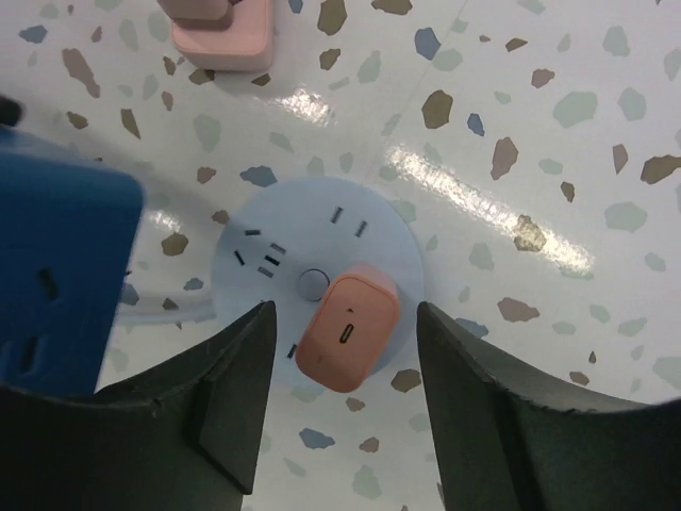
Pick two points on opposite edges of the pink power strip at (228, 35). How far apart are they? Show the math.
Physical size ≈ 4.5 cm
Endpoints: (172, 35), (272, 35)
Size in the image = 272 − 172 = 100 px
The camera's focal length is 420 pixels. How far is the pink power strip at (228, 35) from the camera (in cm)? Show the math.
Distance = focal length × physical size ÷ size in the image = 420 × 4.5 ÷ 100 = 18.9 cm
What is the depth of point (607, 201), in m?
0.204
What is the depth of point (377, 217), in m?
0.213
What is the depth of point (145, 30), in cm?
22.0
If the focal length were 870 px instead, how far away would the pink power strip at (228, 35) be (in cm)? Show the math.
Distance = focal length × physical size ÷ size in the image = 870 × 4.5 ÷ 100 = 39.1 cm
